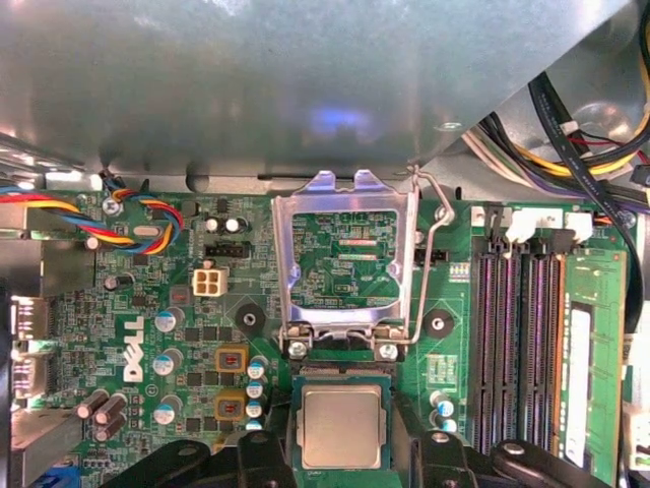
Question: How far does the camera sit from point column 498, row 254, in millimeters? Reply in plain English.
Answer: The camera is separated from point column 498, row 254 by 155 mm.

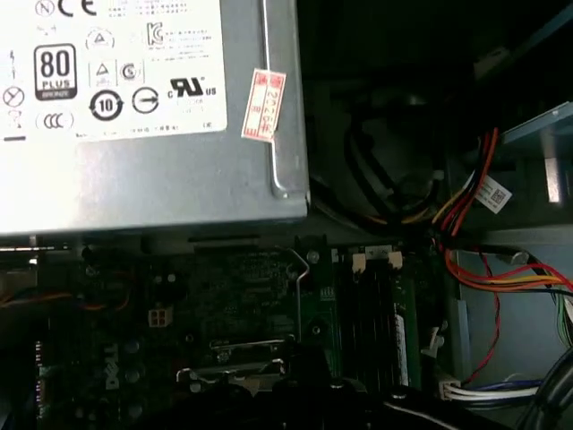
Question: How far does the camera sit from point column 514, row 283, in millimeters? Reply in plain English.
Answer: The camera is separated from point column 514, row 283 by 176 mm.

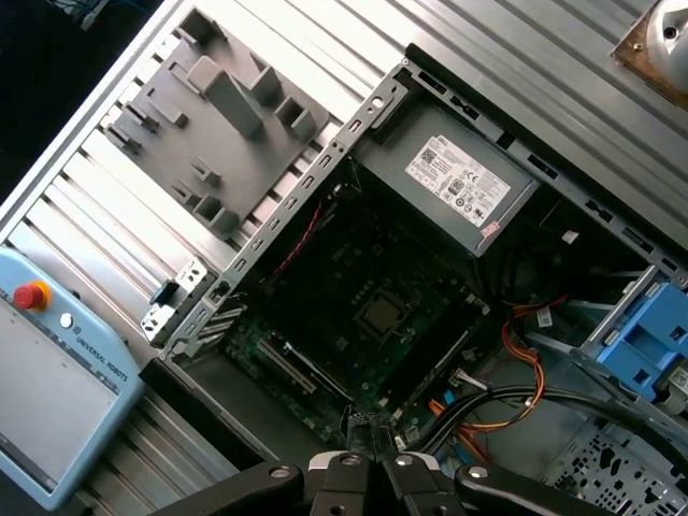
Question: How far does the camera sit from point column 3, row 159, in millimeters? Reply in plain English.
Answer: The camera is separated from point column 3, row 159 by 1300 mm.

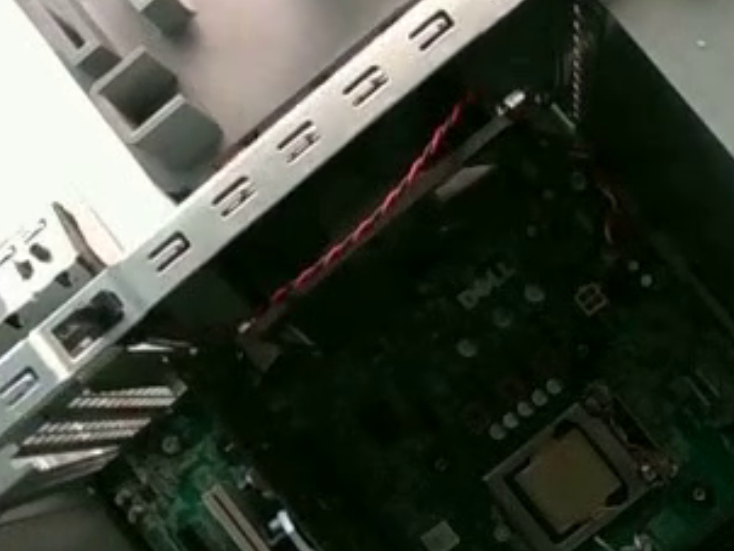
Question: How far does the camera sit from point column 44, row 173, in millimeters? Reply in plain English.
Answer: The camera is separated from point column 44, row 173 by 462 mm.

